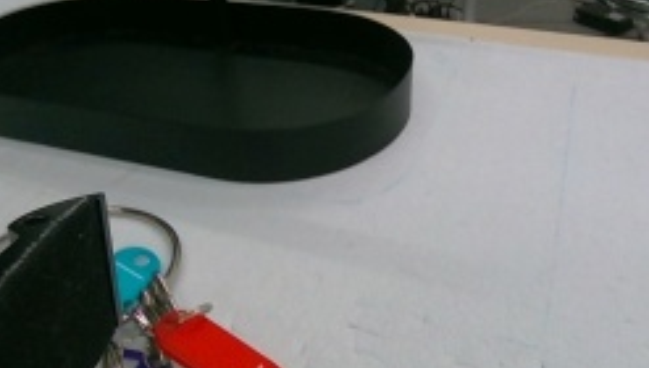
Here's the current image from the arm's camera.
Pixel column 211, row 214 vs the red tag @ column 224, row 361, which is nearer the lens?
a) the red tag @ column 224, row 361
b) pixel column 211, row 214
a
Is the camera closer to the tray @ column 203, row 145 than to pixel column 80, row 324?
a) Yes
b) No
b
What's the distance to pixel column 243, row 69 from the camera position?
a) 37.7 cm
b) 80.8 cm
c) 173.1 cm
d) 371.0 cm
a
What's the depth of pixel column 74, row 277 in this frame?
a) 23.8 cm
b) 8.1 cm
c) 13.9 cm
b
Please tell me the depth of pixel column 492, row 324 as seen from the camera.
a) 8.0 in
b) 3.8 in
a
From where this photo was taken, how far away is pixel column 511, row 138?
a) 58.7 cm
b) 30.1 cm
b
